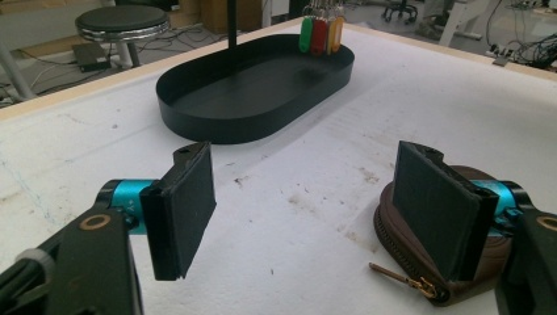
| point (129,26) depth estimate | 962mm |
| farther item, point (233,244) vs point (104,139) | Point (104,139) |
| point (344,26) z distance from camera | 628mm |
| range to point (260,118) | 277mm |
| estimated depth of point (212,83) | 381mm |
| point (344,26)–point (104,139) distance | 545mm |
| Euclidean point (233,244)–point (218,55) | 282mm |
